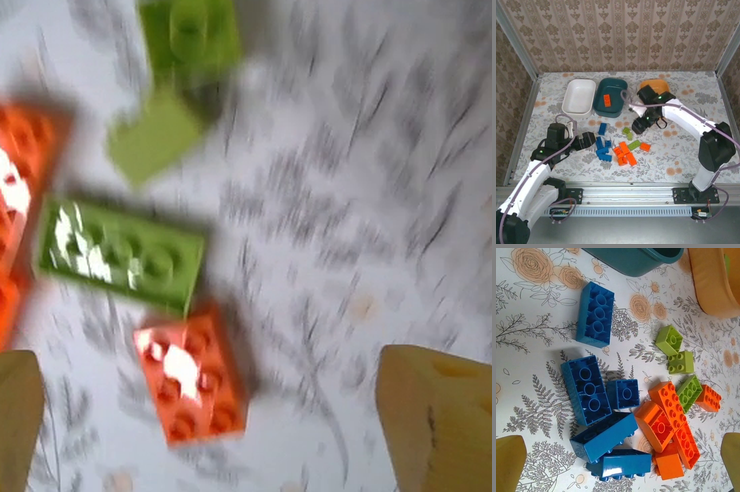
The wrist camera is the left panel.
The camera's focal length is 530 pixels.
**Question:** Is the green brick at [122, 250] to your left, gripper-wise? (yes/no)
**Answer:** Yes

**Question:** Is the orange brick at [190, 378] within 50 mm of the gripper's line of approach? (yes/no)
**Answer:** No

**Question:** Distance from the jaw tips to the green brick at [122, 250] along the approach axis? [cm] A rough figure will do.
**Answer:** 10 cm.

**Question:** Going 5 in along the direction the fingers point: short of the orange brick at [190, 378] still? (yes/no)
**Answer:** No

